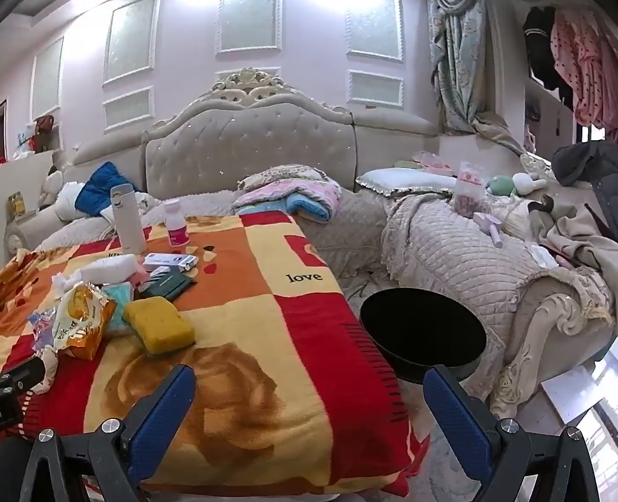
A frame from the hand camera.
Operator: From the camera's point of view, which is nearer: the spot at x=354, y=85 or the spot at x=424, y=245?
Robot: The spot at x=424, y=245.
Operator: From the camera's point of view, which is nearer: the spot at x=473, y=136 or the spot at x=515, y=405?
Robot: The spot at x=515, y=405.
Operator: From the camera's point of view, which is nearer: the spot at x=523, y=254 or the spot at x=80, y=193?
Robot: The spot at x=523, y=254.
